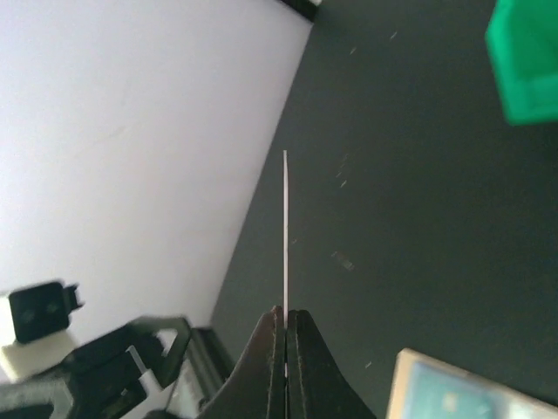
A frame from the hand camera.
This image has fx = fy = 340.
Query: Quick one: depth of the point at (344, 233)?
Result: 40.5 cm
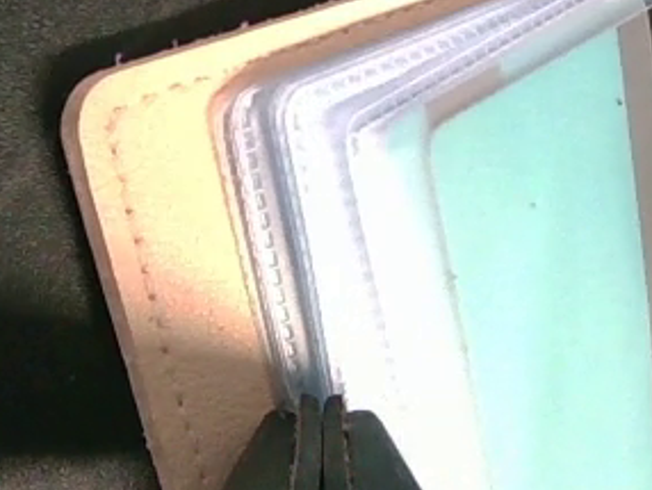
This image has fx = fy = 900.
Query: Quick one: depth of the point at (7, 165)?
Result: 7.7 cm
